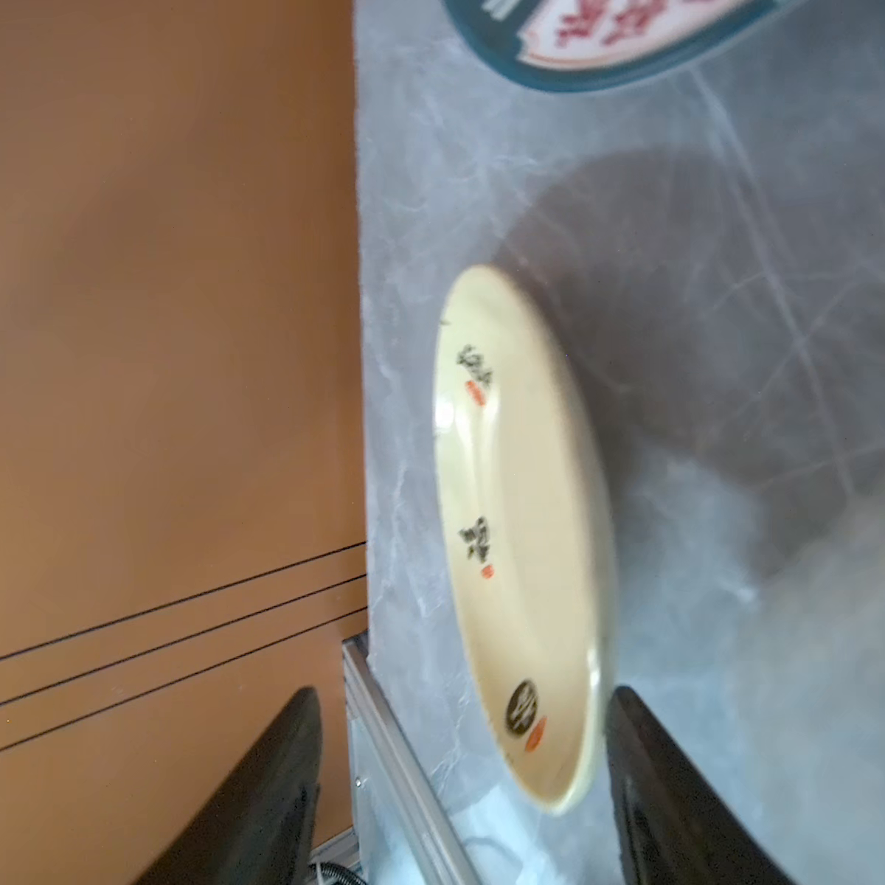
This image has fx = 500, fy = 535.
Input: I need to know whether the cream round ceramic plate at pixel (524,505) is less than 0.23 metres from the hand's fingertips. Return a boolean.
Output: true
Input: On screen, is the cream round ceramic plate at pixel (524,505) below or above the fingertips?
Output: above
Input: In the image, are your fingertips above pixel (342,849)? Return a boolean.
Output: true
